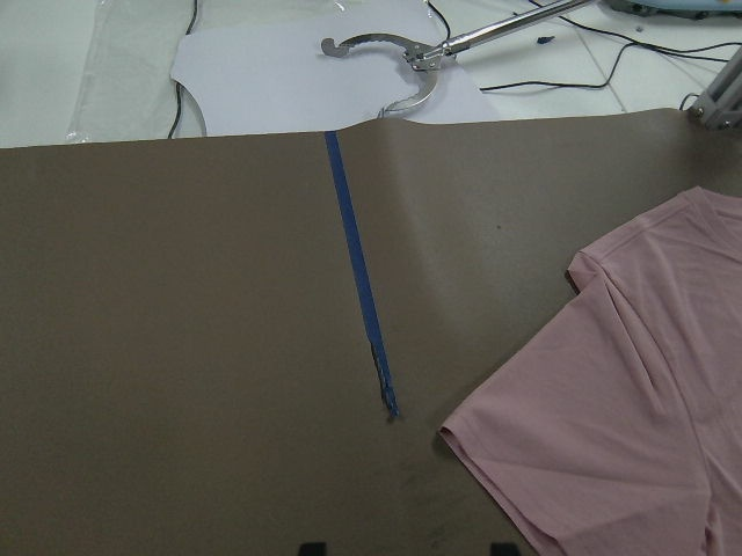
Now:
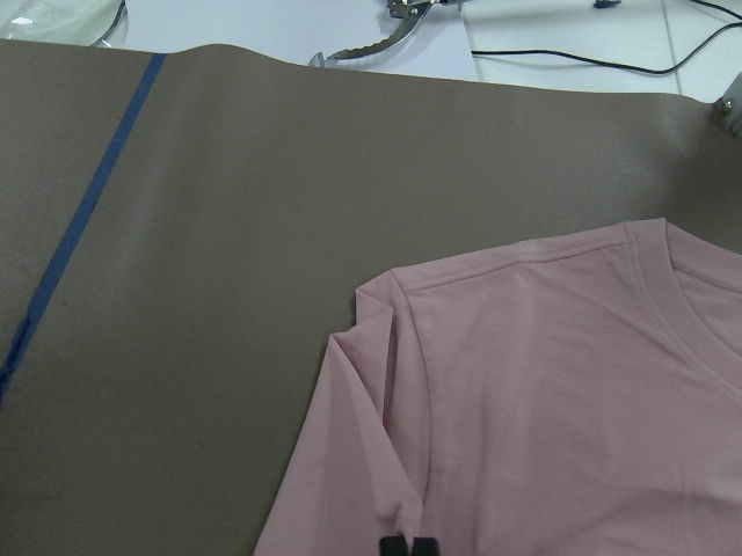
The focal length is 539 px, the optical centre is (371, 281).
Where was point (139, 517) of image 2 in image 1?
[532, 440]
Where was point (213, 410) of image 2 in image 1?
[532, 365]
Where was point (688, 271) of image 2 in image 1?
[725, 214]
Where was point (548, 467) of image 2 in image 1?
[719, 339]
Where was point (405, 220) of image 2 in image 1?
[566, 219]
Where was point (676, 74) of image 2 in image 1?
[610, 86]
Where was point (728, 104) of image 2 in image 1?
[700, 110]
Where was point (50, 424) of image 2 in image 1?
[439, 406]
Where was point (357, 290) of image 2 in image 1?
[569, 269]
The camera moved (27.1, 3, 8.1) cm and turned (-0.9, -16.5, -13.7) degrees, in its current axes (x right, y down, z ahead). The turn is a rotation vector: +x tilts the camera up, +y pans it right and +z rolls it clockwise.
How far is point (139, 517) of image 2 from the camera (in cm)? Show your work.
Match in image 1: (532, 440)
Lens distortion: small
With the camera's turn undone = (532, 440) rotated by (0.9, 16.5, 13.7) degrees = (670, 509)
Parallax in x = 670 − 139 = 531 px
Pixels from centre = 670 − 371 = 299 px
Depth = (focal length × move right − pixels from centre × move ahead) ÷ parallax = (539 × 27.1 − 299 × 8.1) ÷ 531 = (14606.9 − 2421.9) ÷ 531 = 12185 ÷ 531 = 22.9 cm
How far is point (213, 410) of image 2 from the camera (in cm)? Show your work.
Match in image 1: (532, 365)
Lens distortion: small
With the camera's turn undone = (532, 365) rotated by (0.9, 16.5, 13.7) degrees = (691, 428)
Parallax in x = 691 − 213 = 478 px
Pixels from centre = 691 − 371 = 320 px
Depth = (focal length × move right − pixels from centre × move ahead) ÷ parallax = (539 × 27.1 − 320 × 8.1) ÷ 478 = (14606.9 − 2592) ÷ 478 = 12014.9 ÷ 478 = 25.1 cm
